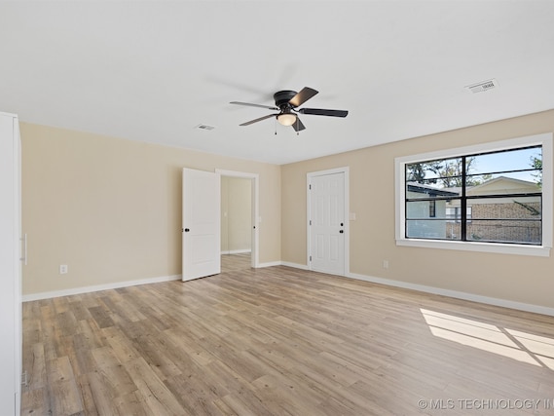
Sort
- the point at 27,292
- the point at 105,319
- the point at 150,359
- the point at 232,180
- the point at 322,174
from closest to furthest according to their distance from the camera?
the point at 150,359, the point at 105,319, the point at 27,292, the point at 322,174, the point at 232,180

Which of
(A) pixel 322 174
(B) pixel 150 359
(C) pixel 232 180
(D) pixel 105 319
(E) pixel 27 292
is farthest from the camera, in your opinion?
(C) pixel 232 180

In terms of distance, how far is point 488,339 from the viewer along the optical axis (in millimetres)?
2779

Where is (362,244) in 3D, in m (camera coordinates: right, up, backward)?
(1.62, -0.68, -5.39)

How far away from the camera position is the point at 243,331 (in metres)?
3.05

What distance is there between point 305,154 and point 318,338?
3.91 meters

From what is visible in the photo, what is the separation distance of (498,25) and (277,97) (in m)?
1.82

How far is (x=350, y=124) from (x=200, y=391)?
11.4 ft

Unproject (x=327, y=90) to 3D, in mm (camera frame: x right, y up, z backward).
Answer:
(516, 1196, -2910)

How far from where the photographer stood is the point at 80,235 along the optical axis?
4486 millimetres

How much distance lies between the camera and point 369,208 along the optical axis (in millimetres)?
5293

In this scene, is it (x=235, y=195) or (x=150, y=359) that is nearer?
(x=150, y=359)

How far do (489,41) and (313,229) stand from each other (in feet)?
15.3

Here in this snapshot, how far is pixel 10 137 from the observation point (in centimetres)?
162

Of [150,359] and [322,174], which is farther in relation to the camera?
[322,174]

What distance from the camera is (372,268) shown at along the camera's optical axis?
17.1 feet

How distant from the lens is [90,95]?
124 inches

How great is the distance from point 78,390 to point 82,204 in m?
3.20

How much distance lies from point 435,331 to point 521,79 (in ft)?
8.57

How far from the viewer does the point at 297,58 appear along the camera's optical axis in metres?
2.35

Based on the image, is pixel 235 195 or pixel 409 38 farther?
pixel 235 195

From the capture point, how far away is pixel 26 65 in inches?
99.5

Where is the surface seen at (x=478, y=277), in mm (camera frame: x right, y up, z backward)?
(2817, -967, -3948)
